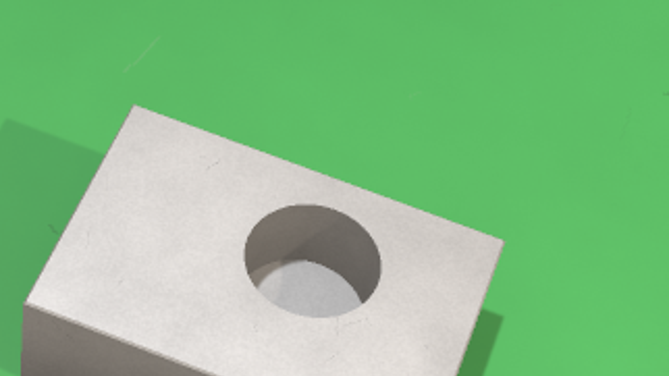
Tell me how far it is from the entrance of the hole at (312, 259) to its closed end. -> about 22 mm
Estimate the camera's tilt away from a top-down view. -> about 39 degrees
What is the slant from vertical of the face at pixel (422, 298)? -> about 90 degrees
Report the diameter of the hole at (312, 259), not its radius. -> about 31 mm
